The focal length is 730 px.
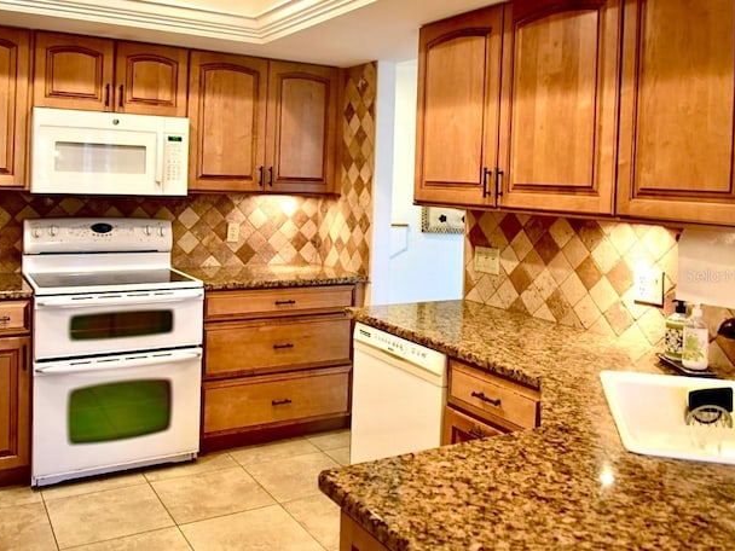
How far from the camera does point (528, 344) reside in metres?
2.39

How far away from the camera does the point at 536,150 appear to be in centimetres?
248

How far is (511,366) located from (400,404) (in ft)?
2.18

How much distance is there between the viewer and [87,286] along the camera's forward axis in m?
3.22

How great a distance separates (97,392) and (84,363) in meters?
0.16

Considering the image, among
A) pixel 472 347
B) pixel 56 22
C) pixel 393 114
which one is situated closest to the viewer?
pixel 472 347

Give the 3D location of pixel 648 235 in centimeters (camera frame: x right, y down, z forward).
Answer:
(93, -13, 242)

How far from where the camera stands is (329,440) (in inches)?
155

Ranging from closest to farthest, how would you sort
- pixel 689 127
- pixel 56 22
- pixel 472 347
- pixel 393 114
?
pixel 689 127 < pixel 472 347 < pixel 56 22 < pixel 393 114

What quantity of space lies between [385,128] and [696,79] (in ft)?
6.98

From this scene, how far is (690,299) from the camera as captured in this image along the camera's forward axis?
7.32 ft

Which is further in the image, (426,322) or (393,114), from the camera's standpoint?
(393,114)

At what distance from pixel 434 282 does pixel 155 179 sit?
2442 mm

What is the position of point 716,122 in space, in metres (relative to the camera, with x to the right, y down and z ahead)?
(0.91, -0.40, 1.90)

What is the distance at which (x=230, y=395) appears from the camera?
3.66m

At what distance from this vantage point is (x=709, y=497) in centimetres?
124

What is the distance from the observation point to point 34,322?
10.2ft

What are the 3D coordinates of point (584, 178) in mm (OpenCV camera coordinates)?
(687, -308, 2304)

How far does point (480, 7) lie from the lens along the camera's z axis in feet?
8.88

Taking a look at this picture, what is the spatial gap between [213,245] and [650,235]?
8.18 feet

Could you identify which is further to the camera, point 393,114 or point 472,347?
point 393,114

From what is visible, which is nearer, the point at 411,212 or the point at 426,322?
the point at 426,322

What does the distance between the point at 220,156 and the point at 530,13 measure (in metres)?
1.87
